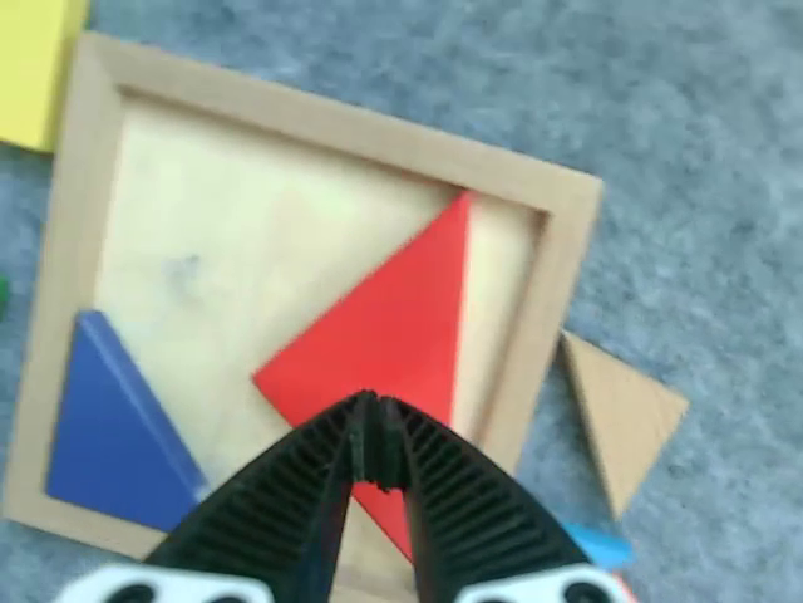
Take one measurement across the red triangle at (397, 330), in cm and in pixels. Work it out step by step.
Real span: about 3.4 cm
Opposite edges: (359, 285), (452, 394)
Span in the image = sqrt((452 - 359)^2 + (394 - 285)^2) = 143 px
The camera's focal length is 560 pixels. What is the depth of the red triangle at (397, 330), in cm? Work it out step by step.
Depth = focal length * real span / span in the image = 560 * 3.4 / 143 = 13.3 cm
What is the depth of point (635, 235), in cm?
13.5
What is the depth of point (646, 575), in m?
0.146
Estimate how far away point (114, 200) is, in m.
0.136
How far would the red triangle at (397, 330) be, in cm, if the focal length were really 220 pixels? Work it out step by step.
Depth = focal length * real span / span in the image = 220 * 3.4 / 143 = 5.2 cm
